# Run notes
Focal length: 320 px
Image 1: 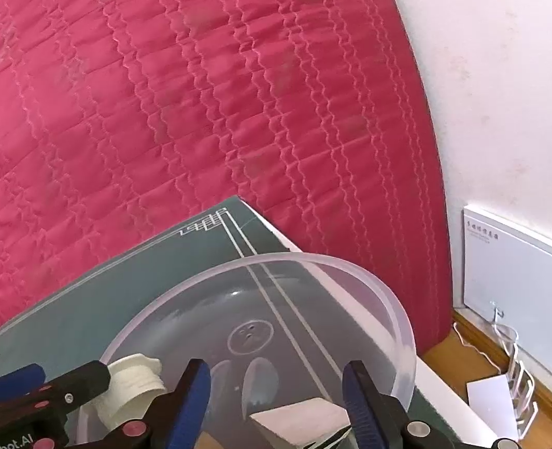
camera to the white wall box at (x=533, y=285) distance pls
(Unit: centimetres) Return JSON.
{"value_cm": 54}
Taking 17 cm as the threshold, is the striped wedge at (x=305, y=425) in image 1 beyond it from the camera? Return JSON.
{"value": false}
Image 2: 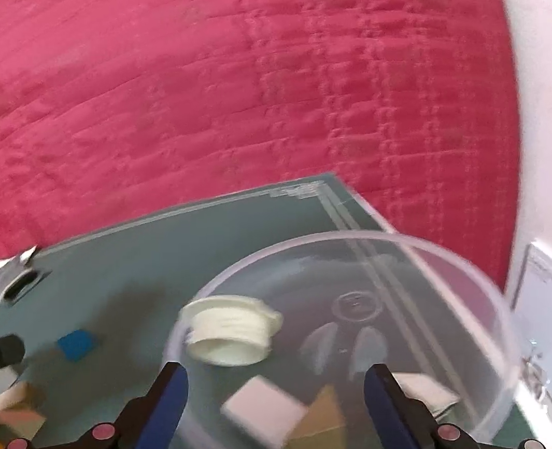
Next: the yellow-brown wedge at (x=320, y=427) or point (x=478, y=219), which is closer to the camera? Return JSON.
{"value": "yellow-brown wedge at (x=320, y=427)"}
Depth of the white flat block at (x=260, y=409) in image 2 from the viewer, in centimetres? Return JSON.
{"value_cm": 14}
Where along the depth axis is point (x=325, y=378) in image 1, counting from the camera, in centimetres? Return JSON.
{"value_cm": 18}
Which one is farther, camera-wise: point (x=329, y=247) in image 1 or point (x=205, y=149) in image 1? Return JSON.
{"value": "point (x=329, y=247) in image 1"}
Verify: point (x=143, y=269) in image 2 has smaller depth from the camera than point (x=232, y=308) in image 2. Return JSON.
{"value": false}
